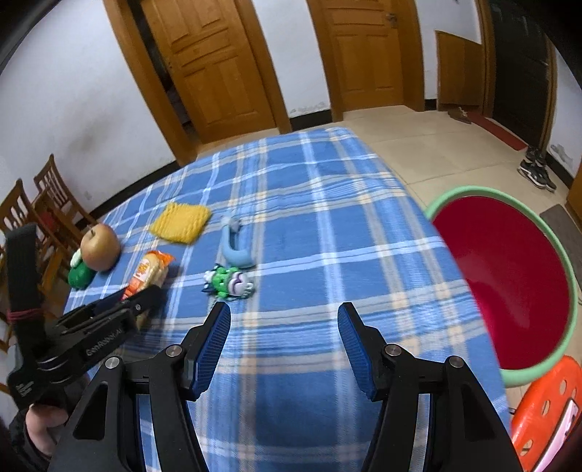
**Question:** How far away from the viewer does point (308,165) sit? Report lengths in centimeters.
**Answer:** Point (308,165) sits about 27.0 centimeters away.

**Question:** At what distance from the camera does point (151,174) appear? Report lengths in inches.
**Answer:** That's 65.3 inches.

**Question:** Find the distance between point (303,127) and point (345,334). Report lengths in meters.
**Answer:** The distance is about 1.852 meters.

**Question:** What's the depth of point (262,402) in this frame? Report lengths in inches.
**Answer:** 5.0 inches from the camera.

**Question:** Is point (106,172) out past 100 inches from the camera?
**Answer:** No.

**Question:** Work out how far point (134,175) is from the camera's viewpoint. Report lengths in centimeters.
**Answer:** 161.0 centimeters or so.

